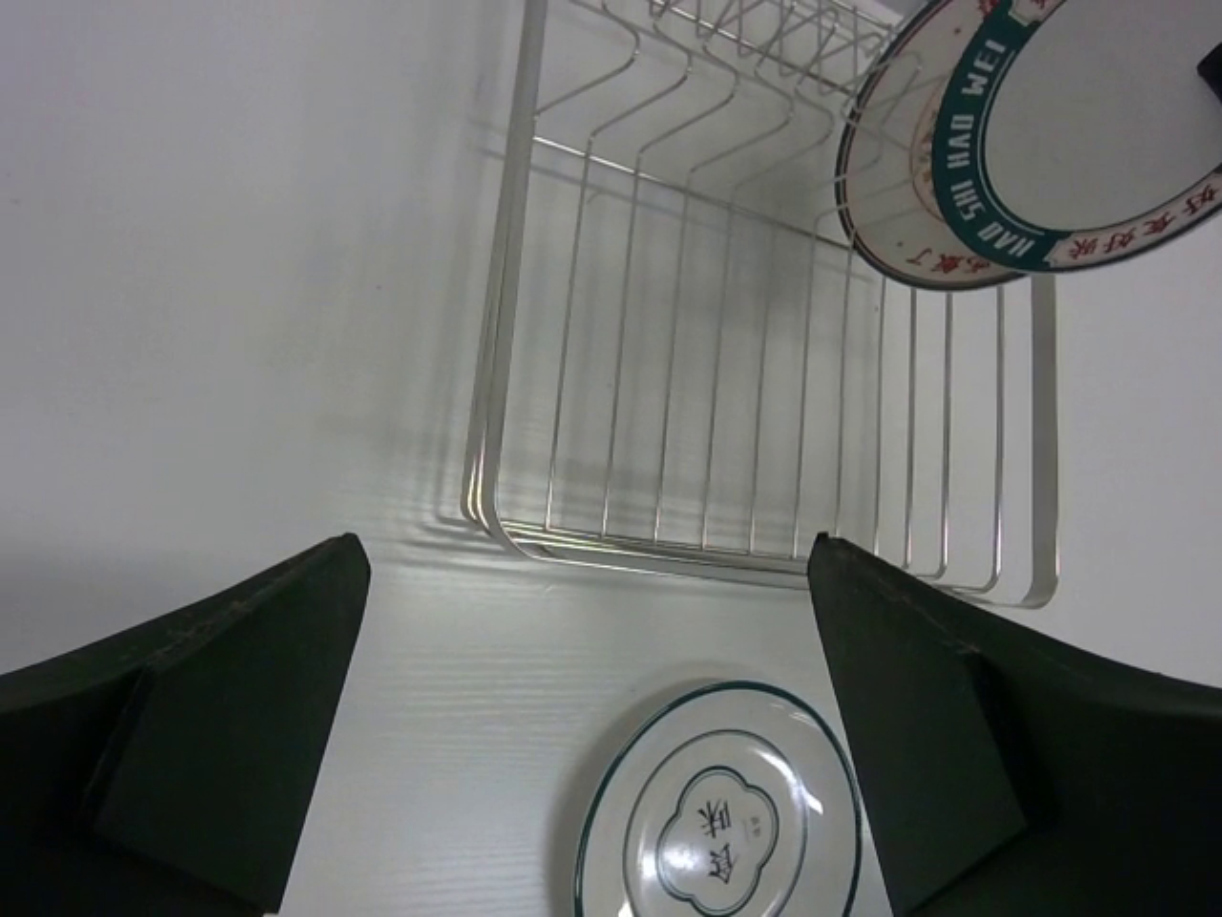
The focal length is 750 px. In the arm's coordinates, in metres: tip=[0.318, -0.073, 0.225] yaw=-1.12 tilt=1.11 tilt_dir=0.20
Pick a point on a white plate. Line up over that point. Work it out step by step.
White plate: pixel (892, 224)
Where the gripper would land: (387, 580)
Gap right in the image ≈ 0.244 m
Gap up in the image ≈ 0.188 m
Image right, in the arm's axes = (cos(yaw), sin(yaw)) = (cos(-1.12), sin(-1.12)) = (0.436, -0.900)
Image up, in the arm's axes = (-sin(yaw), cos(yaw)) = (0.900, 0.436)
Move = gap right * image right + gap up * image up = 0.244 * (0.436, -0.900) + 0.188 * (0.900, 0.436) = (0.276, -0.138) m
New position = tip + move = (0.318, -0.073) + (0.276, -0.138) = (0.594, -0.211) m
Length of the move = sqrt(0.276^2 + (-0.138)^2) = 0.309 m
Lined up to begin with (within 0.02 m)? 0.309 >= 0.02, so no
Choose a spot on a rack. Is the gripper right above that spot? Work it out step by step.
Rack: pixel (711, 392)
Where the gripper would land: (387, 580)
Gap right in the image ≈ 0.174 m
Gap up in the image ≈ 0.105 m
Image right, in the arm's axes = (cos(yaw), sin(yaw)) = (cos(-1.12), sin(-1.12)) = (0.436, -0.900)
Image up, in the arm's axes = (-sin(yaw), cos(yaw)) = (0.900, 0.436)
Move = gap right * image right + gap up * image up = 0.174 * (0.436, -0.900) + 0.105 * (0.900, 0.436) = (0.170, -0.111) m
New position = tip + move = (0.318, -0.073) + (0.170, -0.111) = (0.488, -0.184) m
Length of the move = sqrt(0.170^2 + (-0.111)^2) = 0.203 m
Lined up (within 0.02 m)? 0.203 >= 0.02, so no
